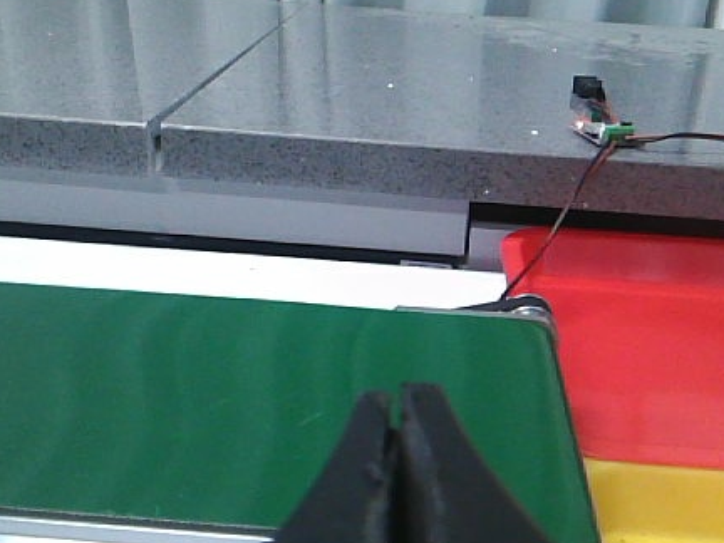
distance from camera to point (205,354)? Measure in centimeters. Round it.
Depth: 36 centimeters.

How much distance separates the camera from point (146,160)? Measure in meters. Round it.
Close to 0.58 meters.

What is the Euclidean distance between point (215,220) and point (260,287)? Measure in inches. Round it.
It's about 3 inches.

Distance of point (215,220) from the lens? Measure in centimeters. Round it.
It's roughly 61 centimeters from the lens.

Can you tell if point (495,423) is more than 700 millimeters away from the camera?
no

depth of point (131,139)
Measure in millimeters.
Point (131,139) sits about 571 millimeters away.

